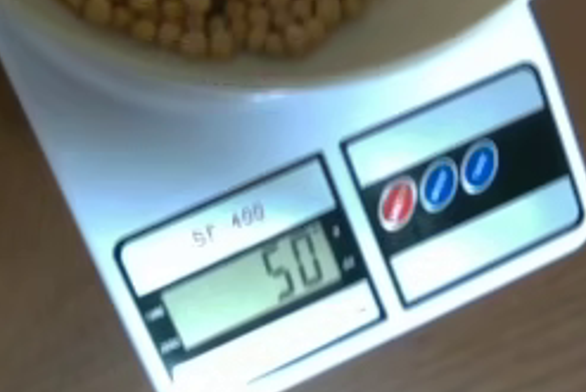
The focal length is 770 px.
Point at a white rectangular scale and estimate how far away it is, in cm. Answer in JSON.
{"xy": [300, 219], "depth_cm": 23.1}
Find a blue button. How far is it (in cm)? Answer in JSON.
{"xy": [480, 165], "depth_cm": 23.9}
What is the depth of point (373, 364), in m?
0.255
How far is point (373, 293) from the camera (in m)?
0.238
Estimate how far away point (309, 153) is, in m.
0.229
